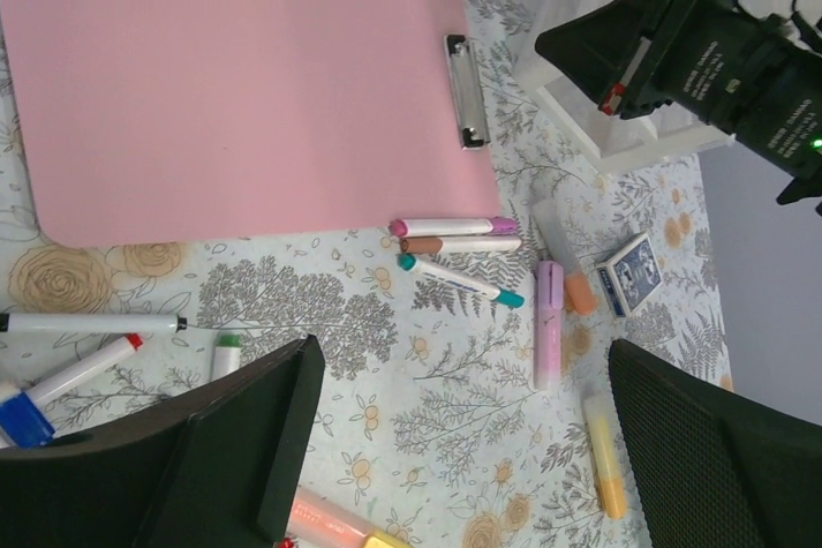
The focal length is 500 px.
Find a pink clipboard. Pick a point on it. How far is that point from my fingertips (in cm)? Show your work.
Where the fingertips would meet: pixel (462, 345), depth ≈ 14.9 cm
Pink clipboard: pixel (231, 118), depth ≈ 30.0 cm
Forward = object depth − fingertip depth = 30.0 − 14.9 = 15.1 cm
Right of the fingertips ≈ -14.3 cm
Down from the fingertips ≈ -11.9 cm
Distance = √(forward² + right² + down²) = √(15.1² + (-14.3)² + (-11.9)²) = 24.0 cm
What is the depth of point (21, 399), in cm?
21.1
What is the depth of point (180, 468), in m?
0.08
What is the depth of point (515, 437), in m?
0.42
